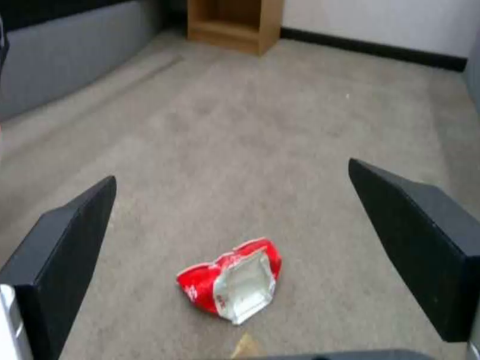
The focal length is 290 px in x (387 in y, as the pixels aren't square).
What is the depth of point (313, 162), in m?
0.760
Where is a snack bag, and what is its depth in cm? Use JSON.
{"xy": [234, 286], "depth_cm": 44.3}
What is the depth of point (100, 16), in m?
1.079
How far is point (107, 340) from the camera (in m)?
0.412
